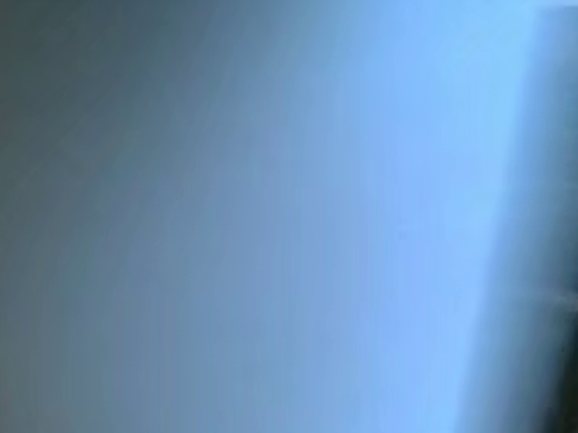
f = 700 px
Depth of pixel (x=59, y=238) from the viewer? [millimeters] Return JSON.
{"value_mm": 77}
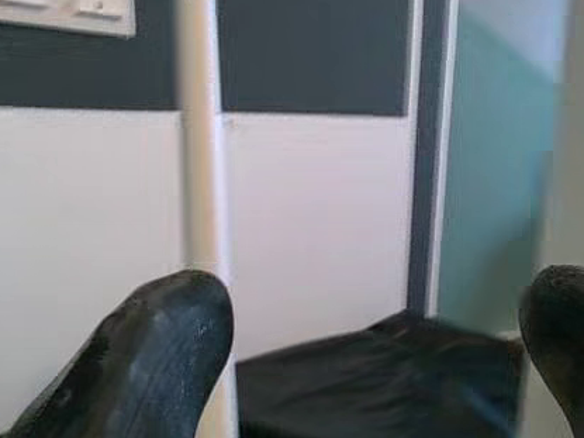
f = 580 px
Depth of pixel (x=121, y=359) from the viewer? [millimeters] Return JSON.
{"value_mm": 68}
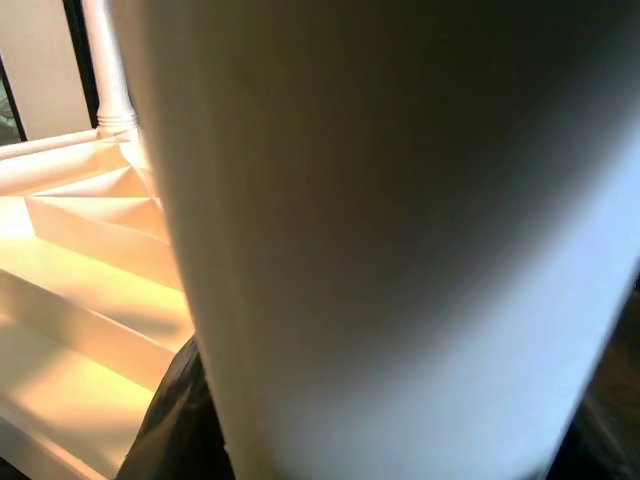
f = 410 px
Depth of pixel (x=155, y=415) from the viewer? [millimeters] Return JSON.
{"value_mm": 64}
